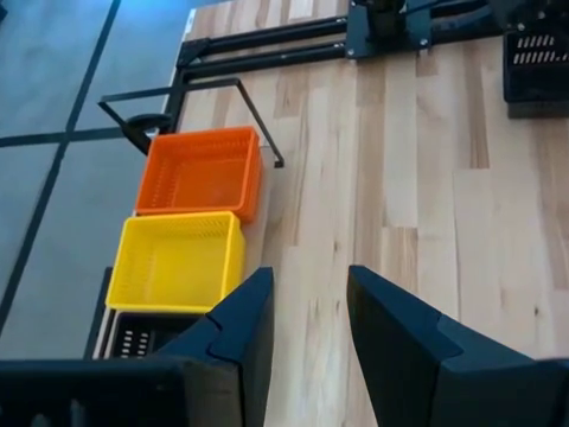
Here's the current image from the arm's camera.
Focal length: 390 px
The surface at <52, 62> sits 251.0 cm from the camera.
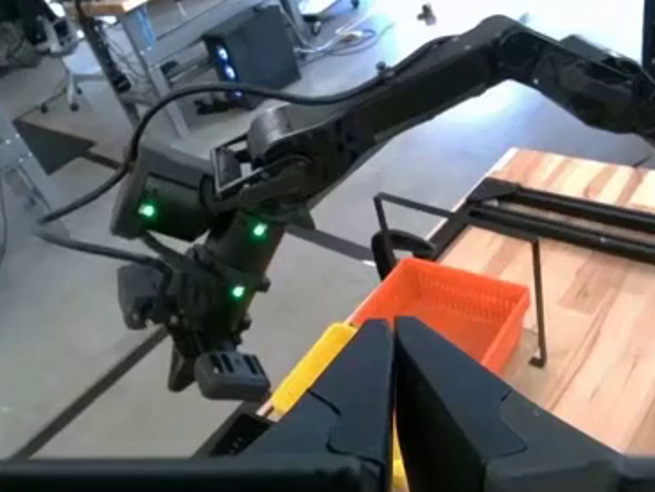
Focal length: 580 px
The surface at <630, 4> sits 330.7 cm from the camera.
